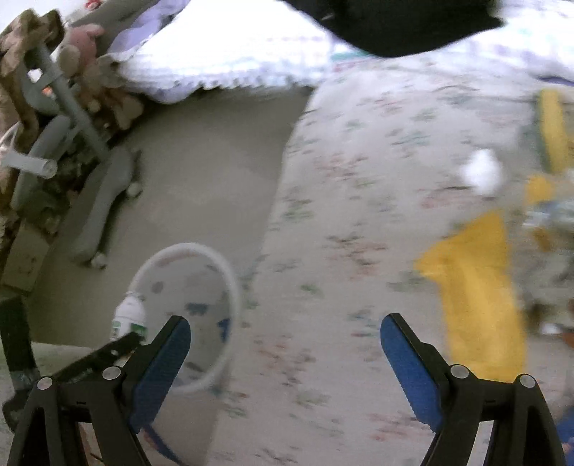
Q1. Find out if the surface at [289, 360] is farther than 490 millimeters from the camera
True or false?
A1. false

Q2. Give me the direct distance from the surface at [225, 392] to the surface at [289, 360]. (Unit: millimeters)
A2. 73 millimeters

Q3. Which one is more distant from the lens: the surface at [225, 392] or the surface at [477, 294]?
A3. the surface at [225, 392]

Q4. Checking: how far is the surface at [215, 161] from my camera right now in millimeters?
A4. 839 millimeters

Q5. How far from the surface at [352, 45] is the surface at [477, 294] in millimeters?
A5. 362 millimeters

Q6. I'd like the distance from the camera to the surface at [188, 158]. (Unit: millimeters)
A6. 905 millimeters

